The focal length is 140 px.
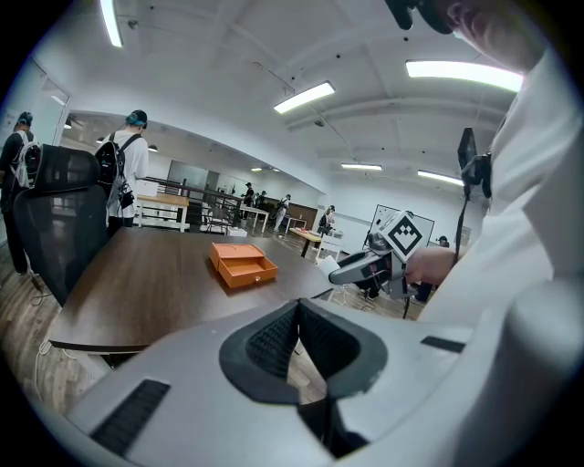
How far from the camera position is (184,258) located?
1.776 feet

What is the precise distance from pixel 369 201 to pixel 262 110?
445.1 centimetres

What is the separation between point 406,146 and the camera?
2501 millimetres

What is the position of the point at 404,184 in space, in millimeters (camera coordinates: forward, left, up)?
(3738, -3713, 1598)

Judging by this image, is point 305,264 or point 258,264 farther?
point 305,264

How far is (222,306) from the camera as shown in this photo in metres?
0.384

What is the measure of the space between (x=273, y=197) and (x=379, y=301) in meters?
5.141

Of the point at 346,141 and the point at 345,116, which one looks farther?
the point at 346,141

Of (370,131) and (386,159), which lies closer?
(370,131)

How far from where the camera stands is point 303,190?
562.1cm

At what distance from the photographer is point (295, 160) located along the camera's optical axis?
169.55 inches

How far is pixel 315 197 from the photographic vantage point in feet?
18.770

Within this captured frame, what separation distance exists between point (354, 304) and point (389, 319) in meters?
2.404

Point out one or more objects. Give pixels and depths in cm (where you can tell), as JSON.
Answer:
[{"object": "table", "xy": [145, 288]}, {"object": "orange box", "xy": [242, 264], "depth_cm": 66.4}]

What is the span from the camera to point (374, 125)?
2.358 m

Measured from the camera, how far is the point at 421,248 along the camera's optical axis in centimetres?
20.4

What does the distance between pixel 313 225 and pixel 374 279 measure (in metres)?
5.391

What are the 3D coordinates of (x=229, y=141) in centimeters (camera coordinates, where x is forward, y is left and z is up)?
(280.6, 155.4, 219.8)
